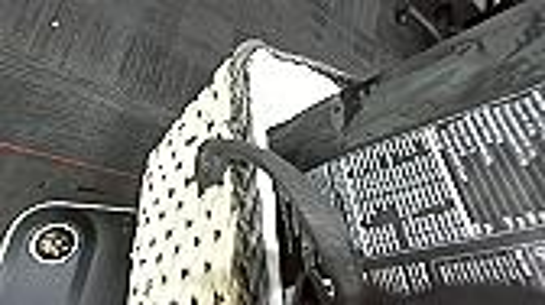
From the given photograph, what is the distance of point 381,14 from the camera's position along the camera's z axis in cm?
133.5

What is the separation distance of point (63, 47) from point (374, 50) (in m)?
1.149

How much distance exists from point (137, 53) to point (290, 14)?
55.3cm

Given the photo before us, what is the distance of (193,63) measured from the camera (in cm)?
79.5

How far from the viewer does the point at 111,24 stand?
685 mm

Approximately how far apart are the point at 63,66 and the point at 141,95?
16.4 centimetres

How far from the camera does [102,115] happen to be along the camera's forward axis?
0.661 m

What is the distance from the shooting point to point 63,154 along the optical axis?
2.015 ft

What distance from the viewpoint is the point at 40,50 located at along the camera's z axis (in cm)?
60.5

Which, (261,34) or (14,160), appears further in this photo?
(261,34)

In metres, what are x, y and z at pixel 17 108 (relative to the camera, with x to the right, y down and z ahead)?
(-0.503, -0.104, 0.578)

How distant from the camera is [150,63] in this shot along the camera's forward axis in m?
0.731

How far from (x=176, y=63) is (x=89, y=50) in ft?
0.654

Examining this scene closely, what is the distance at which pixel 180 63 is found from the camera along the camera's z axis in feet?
2.542

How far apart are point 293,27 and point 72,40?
674 mm

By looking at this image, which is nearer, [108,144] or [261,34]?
[108,144]

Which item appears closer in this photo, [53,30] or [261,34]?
[53,30]

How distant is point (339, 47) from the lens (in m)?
1.146

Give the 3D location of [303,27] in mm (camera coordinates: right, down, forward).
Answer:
(125, -480, 1044)

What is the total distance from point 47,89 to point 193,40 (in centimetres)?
37.0

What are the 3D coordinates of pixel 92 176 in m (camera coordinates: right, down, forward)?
(-0.391, 0.036, 0.642)
